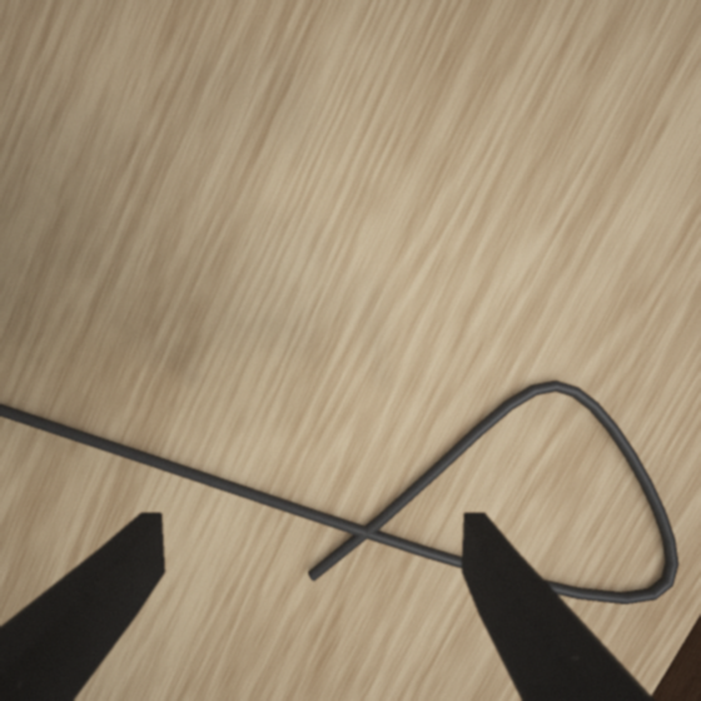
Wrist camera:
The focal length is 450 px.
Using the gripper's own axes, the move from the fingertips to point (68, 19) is 13 cm left, 20 cm up and 12 cm forward.
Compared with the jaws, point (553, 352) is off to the right.
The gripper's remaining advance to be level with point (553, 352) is 11 cm.
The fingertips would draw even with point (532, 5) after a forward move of 12 cm.
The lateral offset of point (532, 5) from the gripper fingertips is 10 cm right.
